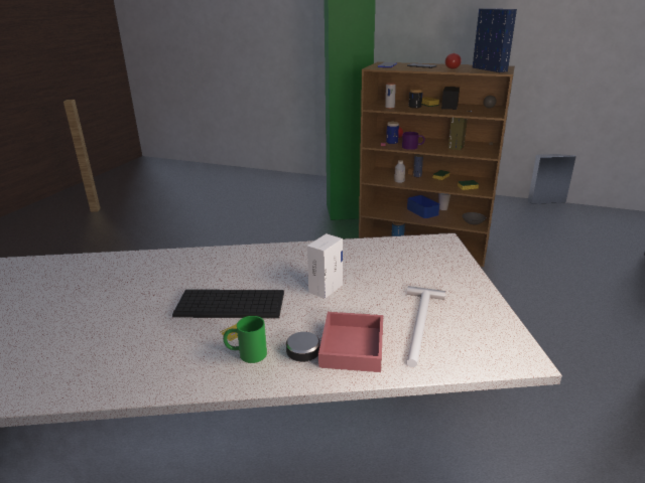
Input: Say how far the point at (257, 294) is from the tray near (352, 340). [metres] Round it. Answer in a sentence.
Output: The 3D distance between the point at (257, 294) and the tray near (352, 340) comes to 0.3 m.
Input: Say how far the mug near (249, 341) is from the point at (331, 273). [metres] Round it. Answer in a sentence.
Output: The 3D distance between the mug near (249, 341) and the point at (331, 273) comes to 0.4 m.
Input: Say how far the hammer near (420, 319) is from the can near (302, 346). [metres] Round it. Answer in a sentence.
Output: The 3D distance between the hammer near (420, 319) and the can near (302, 346) comes to 0.3 m.
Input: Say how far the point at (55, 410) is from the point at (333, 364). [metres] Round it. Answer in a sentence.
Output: The 3D distance between the point at (55, 410) and the point at (333, 364) comes to 0.6 m.
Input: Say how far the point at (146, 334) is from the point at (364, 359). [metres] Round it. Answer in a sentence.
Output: The 3D distance between the point at (146, 334) and the point at (364, 359) comes to 0.6 m.
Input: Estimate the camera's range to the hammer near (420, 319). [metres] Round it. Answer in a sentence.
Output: The camera sees the hammer near (420, 319) at a depth of 1.3 m.
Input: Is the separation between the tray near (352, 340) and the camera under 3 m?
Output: yes
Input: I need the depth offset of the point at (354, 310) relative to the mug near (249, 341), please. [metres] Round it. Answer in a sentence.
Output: With the mug near (249, 341) set to zero depth, the point at (354, 310) sits at 0.2 m.
